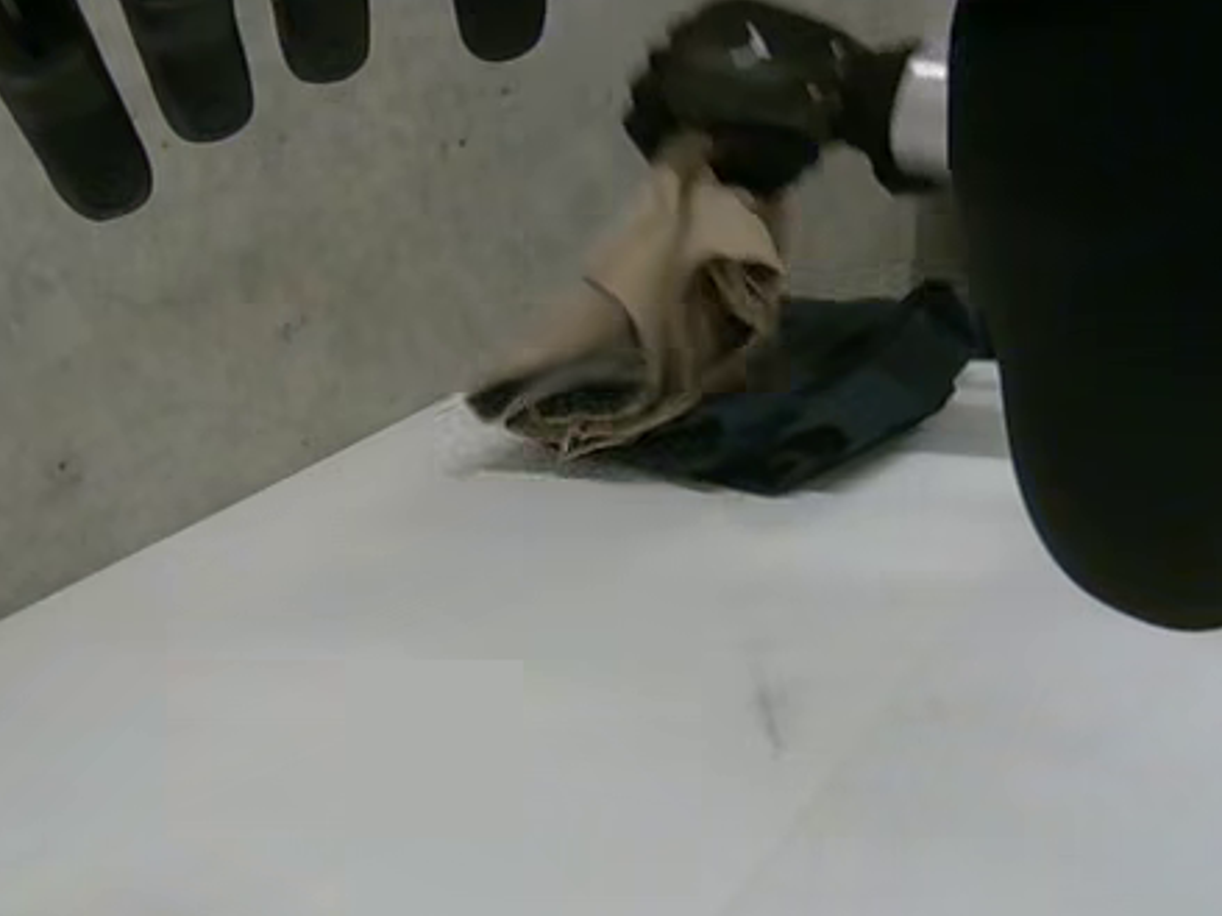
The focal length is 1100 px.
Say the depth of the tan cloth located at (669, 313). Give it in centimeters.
61.3

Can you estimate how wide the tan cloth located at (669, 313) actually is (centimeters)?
10.6

